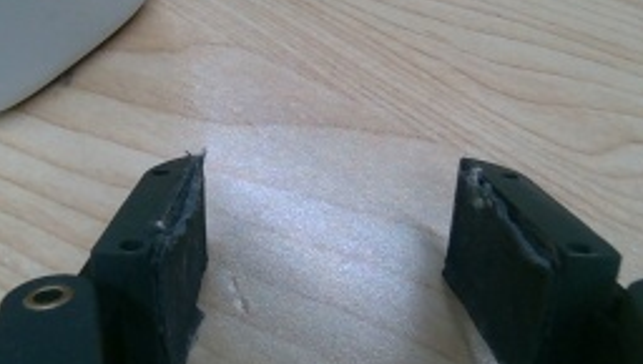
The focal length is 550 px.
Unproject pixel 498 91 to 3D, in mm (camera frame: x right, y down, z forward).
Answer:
(42, -22, 134)

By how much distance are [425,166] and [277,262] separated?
0.039 meters

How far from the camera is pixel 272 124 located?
0.125m

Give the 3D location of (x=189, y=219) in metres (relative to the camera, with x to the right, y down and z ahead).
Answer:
(-0.020, 0.006, 0.082)

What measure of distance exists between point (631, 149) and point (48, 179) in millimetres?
130

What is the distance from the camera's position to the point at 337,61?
0.444ft

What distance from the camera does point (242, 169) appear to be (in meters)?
0.119

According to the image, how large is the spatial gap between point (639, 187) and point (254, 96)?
3.45 inches

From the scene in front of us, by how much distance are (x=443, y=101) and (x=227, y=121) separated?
51 millimetres

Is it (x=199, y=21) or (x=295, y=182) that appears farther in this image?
(x=199, y=21)

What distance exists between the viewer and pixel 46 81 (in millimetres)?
121

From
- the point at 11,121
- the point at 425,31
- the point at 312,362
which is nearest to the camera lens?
the point at 312,362

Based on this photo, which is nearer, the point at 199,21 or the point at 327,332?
the point at 327,332

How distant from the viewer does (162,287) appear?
0.225 feet

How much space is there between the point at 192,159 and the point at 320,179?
32 mm

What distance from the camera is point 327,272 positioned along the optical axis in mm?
109

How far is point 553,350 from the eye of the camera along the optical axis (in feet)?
0.237

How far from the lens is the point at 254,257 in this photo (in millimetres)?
110

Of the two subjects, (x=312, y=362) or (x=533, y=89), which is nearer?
(x=312, y=362)

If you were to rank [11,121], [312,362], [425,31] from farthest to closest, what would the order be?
[425,31] → [11,121] → [312,362]

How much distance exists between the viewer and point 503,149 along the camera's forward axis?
0.126 m

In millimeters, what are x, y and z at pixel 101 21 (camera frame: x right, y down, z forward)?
(-51, -38, 124)

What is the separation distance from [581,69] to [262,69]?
0.258 ft
